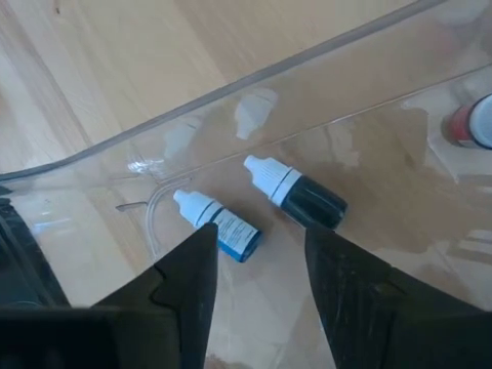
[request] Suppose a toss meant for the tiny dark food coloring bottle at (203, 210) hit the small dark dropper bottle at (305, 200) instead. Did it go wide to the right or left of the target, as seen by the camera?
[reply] Right.
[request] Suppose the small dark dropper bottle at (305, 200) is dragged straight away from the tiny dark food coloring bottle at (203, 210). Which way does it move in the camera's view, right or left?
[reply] Right.
